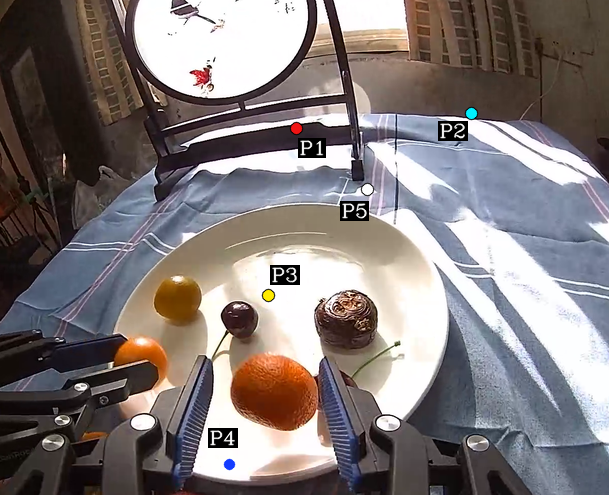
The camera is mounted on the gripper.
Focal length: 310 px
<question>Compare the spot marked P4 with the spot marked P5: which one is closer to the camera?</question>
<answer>The spot marked P4 sits closer.</answer>
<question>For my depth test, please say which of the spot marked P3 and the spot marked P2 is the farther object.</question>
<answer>The farther one is the spot marked P2.</answer>
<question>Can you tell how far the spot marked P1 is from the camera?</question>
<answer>Maybe 48.3 centimeters.</answer>
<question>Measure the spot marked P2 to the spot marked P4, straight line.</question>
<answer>Around 119.0 centimeters, point to point.</answer>
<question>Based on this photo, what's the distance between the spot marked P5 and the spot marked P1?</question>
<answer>Just about 16.9 centimeters.</answer>
